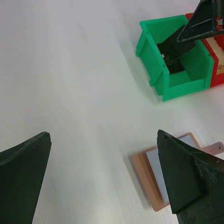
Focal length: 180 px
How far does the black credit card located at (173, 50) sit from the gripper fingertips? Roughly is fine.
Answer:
Estimated at 35 centimetres.
